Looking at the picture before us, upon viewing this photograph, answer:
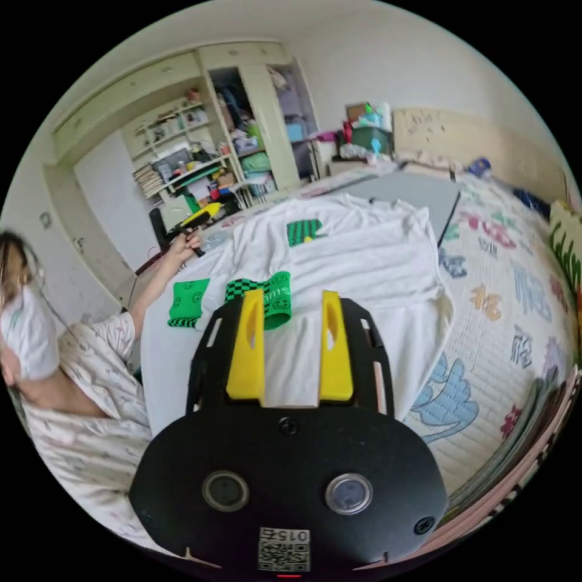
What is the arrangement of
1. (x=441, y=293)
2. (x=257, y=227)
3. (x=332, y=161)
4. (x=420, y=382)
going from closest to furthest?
(x=420, y=382) → (x=441, y=293) → (x=257, y=227) → (x=332, y=161)

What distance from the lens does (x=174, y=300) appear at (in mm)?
393

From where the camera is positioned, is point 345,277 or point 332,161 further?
point 332,161

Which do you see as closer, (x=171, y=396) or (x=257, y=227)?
(x=171, y=396)

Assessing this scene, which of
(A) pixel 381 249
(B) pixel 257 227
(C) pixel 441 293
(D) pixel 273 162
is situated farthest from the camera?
(D) pixel 273 162

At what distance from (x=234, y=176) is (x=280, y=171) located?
86.0 cm

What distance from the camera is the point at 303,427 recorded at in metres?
0.044

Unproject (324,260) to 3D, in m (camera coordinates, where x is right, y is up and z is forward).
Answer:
(0.075, 0.074, 0.372)

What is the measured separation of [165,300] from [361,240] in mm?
618

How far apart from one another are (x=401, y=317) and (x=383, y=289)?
0.063 metres

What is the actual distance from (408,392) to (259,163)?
3.464 m

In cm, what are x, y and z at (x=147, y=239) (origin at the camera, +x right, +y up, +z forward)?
(-284.9, 108.4, 260.4)

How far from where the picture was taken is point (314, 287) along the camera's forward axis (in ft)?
1.083

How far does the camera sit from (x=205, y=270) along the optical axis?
53.0cm

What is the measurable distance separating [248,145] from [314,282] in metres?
3.247

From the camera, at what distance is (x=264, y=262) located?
43.5 cm

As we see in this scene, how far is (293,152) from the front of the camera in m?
2.734

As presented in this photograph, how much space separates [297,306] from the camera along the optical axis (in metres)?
0.311

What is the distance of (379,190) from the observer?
69.1 cm

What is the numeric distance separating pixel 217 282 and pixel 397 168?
1.846 metres

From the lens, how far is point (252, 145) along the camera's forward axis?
7.398 ft

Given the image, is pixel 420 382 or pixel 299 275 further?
pixel 299 275

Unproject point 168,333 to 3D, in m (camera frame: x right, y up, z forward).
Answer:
(-0.314, -0.102, 0.368)
